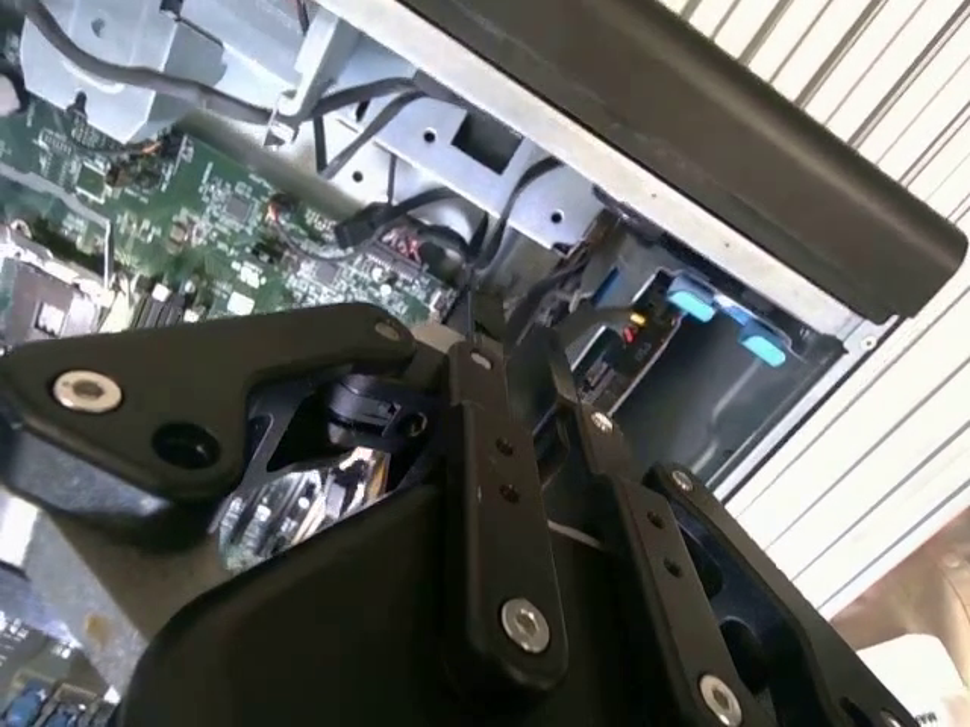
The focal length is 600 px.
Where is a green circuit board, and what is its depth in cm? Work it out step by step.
Pixel: (179, 208)
Endpoints: (190, 291), (243, 166)
Apparent size = √((243 − 190)² + (291 − 166)²) = 136 px
True size ≈ 7.9 cm
Distance = focal length × true size ÷ apparent size = 600 × 7.9 ÷ 136 = 34.9 cm
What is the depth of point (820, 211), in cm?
17.7
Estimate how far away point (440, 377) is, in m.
0.115
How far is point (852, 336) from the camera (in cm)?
19.5
